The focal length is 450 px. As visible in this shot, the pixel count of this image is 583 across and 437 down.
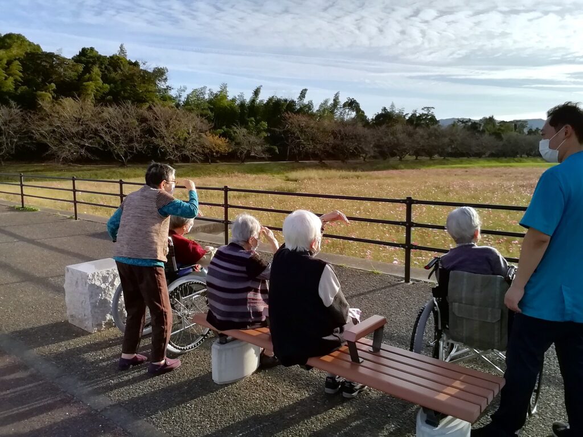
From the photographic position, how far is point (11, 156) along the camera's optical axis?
43844 millimetres

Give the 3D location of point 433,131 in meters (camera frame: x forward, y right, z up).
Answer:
(74.12, 23.24, 14.21)

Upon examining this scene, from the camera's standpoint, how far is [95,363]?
3.71m

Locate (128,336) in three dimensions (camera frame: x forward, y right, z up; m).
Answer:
(3.56, -1.28, -0.92)

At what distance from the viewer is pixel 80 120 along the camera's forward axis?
148 feet

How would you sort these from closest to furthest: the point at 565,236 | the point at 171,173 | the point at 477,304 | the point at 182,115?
1. the point at 565,236
2. the point at 477,304
3. the point at 171,173
4. the point at 182,115

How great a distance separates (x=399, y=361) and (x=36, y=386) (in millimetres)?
2643

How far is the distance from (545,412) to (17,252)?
808 cm

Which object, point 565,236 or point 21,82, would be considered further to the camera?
point 21,82

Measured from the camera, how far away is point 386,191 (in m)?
20.9

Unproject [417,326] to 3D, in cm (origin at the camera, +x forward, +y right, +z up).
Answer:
(320, 89, -76)

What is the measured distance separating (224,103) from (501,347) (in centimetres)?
6719

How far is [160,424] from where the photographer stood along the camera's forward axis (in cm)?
287

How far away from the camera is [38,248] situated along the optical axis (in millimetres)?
8125

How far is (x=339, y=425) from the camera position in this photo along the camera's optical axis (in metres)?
2.81

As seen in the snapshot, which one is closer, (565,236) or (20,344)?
(565,236)

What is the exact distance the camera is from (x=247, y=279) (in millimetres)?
3127

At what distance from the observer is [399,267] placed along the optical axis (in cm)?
652

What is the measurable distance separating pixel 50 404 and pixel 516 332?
3002 mm

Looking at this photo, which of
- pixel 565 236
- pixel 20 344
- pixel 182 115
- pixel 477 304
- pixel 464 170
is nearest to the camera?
pixel 565 236

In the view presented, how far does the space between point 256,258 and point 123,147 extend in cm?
4779

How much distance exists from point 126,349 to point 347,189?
18721 mm

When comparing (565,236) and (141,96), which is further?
(141,96)
